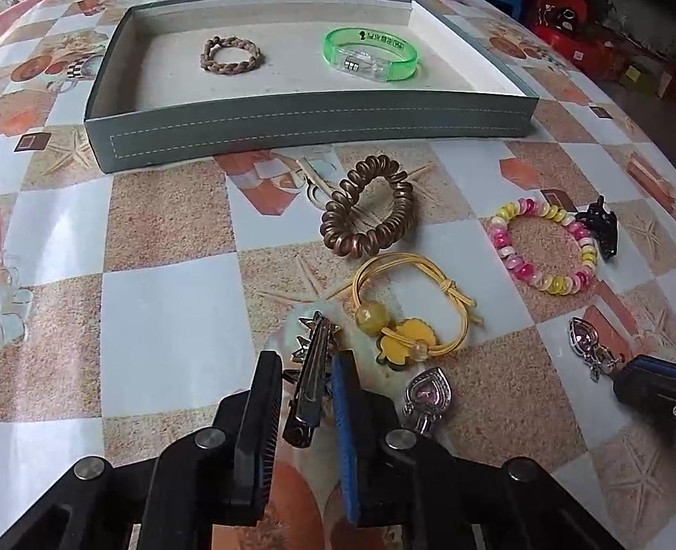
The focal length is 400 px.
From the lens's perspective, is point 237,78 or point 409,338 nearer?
point 409,338

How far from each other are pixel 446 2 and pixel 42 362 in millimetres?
596

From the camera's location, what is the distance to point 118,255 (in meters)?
0.16

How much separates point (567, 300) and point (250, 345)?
6.26 inches

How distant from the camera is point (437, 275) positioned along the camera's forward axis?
0.17 meters

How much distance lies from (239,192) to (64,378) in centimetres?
12.2

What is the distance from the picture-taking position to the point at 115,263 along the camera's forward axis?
0.16 metres

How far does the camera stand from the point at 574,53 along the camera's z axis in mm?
1397

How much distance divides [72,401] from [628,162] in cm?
43.0

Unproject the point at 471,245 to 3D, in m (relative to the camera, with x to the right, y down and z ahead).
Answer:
(0.068, -0.014, 0.194)

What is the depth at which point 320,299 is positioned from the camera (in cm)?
16.5

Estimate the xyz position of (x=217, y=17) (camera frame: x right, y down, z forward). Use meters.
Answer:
(-0.109, -0.242, 0.302)

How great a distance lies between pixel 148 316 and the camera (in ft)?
0.49

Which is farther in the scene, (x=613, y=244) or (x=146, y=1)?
(x=146, y=1)

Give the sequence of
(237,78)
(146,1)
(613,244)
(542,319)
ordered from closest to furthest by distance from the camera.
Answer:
(542,319) < (613,244) < (237,78) < (146,1)

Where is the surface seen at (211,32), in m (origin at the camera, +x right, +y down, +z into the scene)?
(-0.113, -0.223, 0.302)

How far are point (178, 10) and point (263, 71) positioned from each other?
13.3cm

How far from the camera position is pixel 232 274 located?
0.540 ft

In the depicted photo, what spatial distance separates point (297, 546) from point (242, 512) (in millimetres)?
67

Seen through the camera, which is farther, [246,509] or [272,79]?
[272,79]

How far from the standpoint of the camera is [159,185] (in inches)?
7.47

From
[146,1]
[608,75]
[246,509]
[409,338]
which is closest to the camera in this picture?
[246,509]

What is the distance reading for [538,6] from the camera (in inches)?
55.96
